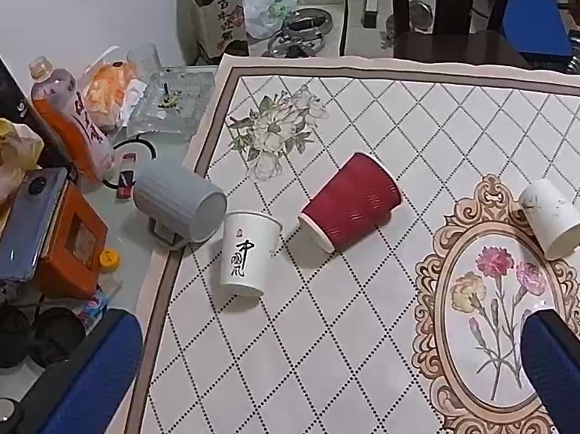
- Not the length, the width: how wide is the red cup? Reply in plain English.
- About 11.8 centimetres across.
